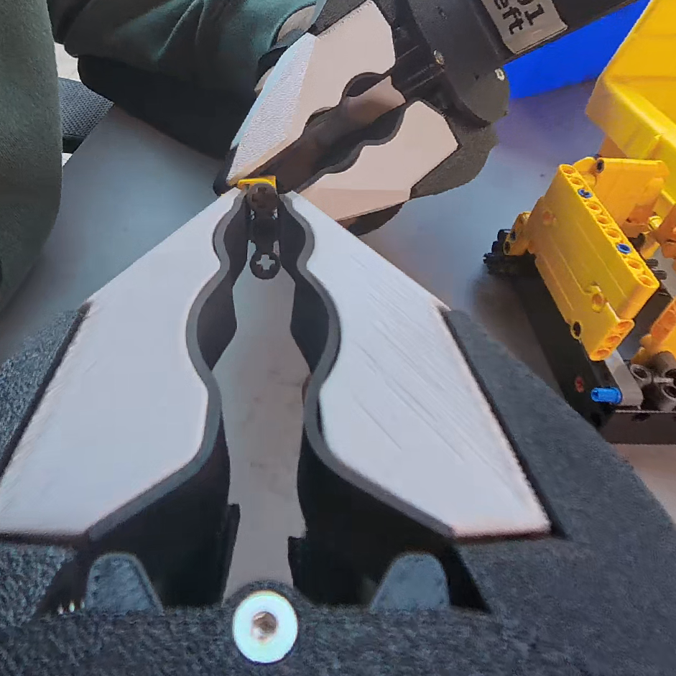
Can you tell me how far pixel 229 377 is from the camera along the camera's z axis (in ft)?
0.79

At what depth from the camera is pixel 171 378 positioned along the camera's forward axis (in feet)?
0.27

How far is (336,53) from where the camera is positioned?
18.4 centimetres

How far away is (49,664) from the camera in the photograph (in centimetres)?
5.1

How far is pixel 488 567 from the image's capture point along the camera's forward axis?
0.07 m

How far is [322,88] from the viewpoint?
0.579 ft

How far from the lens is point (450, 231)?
32.3 cm

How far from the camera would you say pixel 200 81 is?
0.33 meters
